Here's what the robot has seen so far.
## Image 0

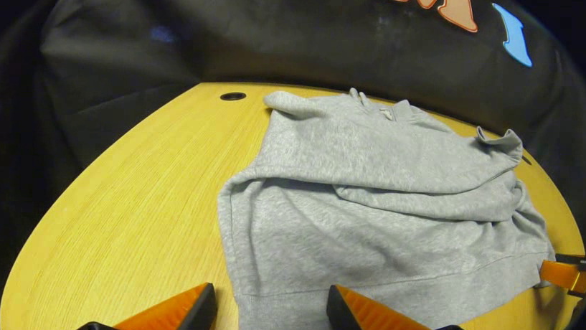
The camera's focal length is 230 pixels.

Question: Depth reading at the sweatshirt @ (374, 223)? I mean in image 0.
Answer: 18.1 cm

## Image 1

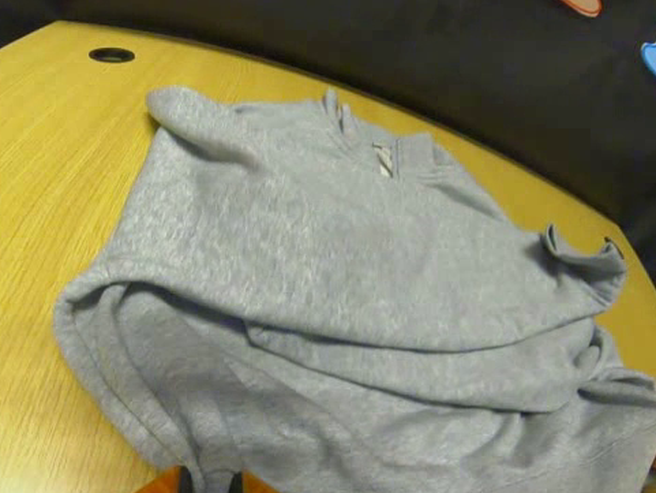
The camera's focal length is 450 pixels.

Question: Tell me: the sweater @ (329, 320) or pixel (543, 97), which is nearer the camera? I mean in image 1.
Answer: the sweater @ (329, 320)

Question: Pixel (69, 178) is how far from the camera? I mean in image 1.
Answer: 24.9 cm

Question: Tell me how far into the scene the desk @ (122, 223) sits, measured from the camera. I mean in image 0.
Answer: 16.9 cm

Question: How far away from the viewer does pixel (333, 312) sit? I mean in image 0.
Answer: 10.7 cm

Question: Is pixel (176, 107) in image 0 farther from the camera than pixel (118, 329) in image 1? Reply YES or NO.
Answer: YES

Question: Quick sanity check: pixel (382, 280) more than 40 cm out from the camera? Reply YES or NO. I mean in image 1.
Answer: NO

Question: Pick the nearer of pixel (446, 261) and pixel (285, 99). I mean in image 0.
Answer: pixel (446, 261)

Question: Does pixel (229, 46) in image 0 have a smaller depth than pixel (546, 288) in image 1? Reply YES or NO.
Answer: NO

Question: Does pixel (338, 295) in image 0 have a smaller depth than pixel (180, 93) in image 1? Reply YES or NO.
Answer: YES

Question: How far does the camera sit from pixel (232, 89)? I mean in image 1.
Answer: 43.0 cm

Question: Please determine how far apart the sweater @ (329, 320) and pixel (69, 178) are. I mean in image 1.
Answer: 19.7 cm

